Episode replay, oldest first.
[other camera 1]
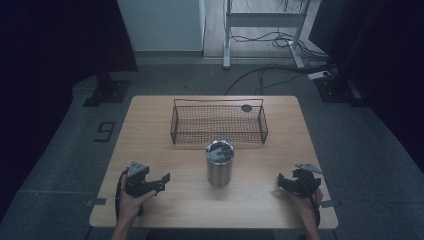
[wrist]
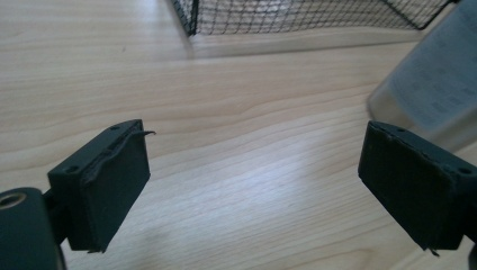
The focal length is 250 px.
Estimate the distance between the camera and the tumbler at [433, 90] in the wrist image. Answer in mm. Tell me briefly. The depth is 177 millimeters.
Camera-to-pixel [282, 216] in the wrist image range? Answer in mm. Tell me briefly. Roughly 155 millimeters from the viewpoint.
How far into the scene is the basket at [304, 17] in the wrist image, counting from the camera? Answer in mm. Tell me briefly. About 309 millimeters.
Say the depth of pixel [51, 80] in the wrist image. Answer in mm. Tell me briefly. Somewhere near 177 millimeters.
